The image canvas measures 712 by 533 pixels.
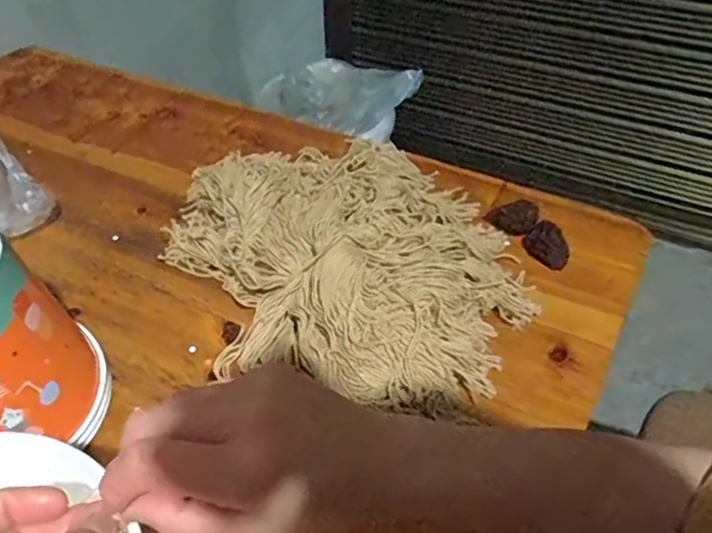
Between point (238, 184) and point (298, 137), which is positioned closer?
point (238, 184)

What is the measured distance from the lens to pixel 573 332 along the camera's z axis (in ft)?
1.561

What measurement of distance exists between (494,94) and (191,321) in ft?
3.749

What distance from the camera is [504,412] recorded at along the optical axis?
431 mm

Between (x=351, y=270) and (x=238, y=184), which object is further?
(x=238, y=184)

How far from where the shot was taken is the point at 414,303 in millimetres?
434

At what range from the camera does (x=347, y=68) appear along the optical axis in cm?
129.5

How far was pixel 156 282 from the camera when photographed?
1.706ft

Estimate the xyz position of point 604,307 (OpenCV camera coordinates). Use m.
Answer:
(0.203, 0.035, 0.493)

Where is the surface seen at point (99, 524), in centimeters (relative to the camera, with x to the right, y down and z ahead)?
(-10.5, 10.6, 22.3)

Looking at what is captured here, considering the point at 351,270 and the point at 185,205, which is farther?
the point at 185,205

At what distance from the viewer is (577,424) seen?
0.426 metres

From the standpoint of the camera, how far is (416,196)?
1.884 feet

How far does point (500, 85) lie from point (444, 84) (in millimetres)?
144

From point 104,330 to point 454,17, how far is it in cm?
108.1

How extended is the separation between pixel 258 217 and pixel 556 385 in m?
0.277

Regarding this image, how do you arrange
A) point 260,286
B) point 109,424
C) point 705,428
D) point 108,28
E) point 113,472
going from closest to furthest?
point 113,472 < point 109,424 < point 260,286 < point 705,428 < point 108,28

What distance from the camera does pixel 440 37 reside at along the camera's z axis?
1.383 m

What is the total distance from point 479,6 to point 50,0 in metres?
0.801

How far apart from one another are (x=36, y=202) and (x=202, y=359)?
0.779ft

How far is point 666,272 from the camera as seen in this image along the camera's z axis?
4.300 ft

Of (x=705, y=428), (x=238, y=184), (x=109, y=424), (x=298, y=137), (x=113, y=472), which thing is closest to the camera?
(x=113, y=472)

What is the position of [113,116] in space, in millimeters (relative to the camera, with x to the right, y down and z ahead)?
(-293, -179, 709)
